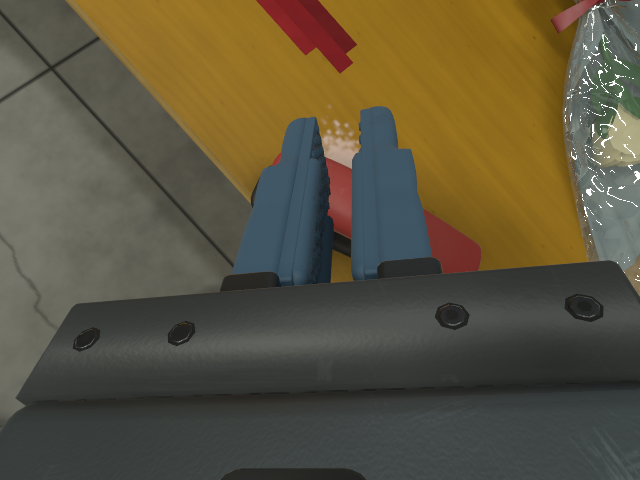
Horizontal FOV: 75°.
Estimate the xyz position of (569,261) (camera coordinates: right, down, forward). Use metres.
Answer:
(0.191, 0.016, 0.316)

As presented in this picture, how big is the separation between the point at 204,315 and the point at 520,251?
0.960 ft

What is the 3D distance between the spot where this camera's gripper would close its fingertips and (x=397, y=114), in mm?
172

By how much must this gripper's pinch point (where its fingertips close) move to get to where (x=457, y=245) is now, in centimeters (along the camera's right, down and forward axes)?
(7.4, 3.7, 9.8)

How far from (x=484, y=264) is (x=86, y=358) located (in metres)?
0.282

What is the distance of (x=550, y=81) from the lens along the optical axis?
0.337 m

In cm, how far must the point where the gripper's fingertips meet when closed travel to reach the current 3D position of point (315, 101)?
15.7

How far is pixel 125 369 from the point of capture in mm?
65

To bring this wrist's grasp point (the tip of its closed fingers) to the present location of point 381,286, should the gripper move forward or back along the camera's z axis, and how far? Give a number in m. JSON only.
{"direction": "back", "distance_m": 0.082}

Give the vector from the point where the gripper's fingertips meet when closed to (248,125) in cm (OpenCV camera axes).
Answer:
(-5.7, -4.4, 13.1)

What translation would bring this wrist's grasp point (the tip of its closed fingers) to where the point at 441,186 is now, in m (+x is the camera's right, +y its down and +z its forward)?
(0.080, -0.006, 0.154)

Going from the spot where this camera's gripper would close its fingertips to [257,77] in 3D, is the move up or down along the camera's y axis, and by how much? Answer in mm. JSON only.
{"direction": "up", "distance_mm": 79}

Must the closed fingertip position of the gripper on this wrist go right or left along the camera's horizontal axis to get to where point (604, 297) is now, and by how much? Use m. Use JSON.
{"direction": "right", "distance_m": 0.031}

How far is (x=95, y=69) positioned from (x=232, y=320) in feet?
3.784

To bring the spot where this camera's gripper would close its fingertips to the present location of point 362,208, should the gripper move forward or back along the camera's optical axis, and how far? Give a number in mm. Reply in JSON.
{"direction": "back", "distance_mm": 50}

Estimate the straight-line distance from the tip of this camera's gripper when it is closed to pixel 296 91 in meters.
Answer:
0.160

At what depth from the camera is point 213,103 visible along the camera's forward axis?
0.277 metres

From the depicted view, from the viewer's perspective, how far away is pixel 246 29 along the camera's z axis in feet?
0.951

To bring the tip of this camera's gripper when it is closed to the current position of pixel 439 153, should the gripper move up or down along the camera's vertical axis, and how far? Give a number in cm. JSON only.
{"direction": "up", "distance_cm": 3.1}

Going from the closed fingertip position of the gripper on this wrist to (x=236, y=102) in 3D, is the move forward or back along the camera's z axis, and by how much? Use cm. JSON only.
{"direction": "forward", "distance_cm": 13.1}
